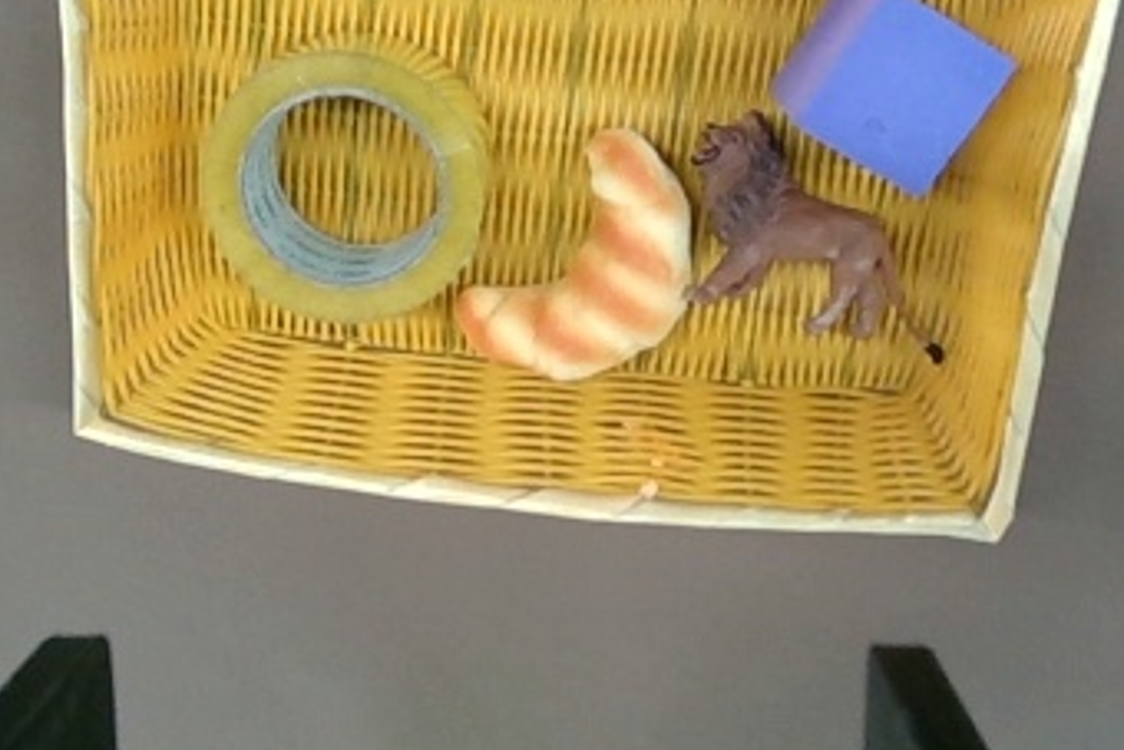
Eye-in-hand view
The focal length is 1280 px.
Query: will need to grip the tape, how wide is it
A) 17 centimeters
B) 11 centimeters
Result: B) 11 centimeters
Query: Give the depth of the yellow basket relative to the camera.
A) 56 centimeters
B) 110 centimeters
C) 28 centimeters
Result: A) 56 centimeters
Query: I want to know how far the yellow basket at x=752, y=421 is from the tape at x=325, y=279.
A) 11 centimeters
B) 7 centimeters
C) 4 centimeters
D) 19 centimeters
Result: D) 19 centimeters
